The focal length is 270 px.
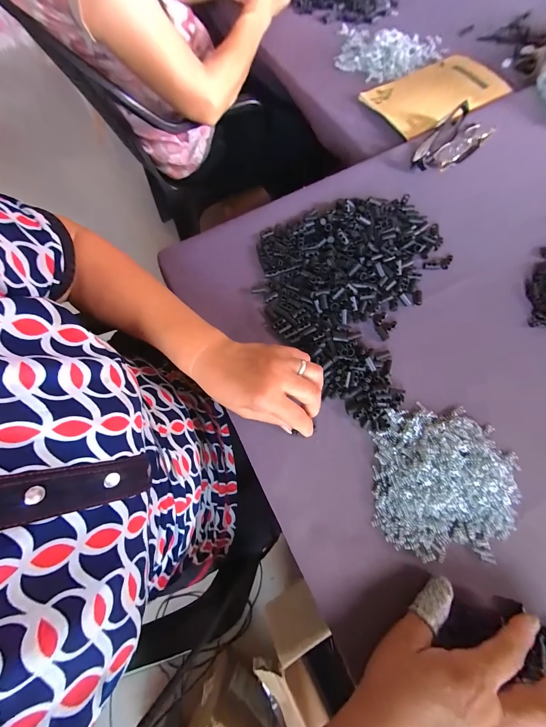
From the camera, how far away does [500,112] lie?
1.467ft

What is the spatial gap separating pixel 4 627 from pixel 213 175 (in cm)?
85.8

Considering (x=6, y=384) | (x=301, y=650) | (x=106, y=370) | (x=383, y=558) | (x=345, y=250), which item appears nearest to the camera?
(x=6, y=384)

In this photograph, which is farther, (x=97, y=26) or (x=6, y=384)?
(x=97, y=26)

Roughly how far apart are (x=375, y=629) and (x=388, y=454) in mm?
153

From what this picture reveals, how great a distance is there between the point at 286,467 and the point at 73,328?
0.236 m

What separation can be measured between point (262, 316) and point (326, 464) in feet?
0.624

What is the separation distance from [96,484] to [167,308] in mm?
182

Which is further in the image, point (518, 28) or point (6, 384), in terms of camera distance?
point (518, 28)

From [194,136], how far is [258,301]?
1.762ft

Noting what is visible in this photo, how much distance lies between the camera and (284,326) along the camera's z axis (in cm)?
33.8

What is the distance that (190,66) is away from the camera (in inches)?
17.98

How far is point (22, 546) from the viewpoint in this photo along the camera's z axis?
0.516ft

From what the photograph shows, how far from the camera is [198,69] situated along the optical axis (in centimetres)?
46.9

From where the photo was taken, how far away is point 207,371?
10.55 inches

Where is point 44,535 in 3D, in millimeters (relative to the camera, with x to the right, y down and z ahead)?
(-139, 105, 166)

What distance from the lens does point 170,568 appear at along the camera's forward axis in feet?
0.909

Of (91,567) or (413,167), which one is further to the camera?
(413,167)

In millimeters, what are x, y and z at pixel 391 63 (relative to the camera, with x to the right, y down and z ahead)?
(219, -554, 502)

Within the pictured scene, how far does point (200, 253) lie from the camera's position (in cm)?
37.8

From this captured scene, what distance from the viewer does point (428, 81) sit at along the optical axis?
1.623 feet

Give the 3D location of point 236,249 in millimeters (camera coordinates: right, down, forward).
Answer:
(-50, -158, 376)

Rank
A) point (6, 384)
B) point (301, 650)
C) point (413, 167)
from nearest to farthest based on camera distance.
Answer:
point (6, 384)
point (413, 167)
point (301, 650)
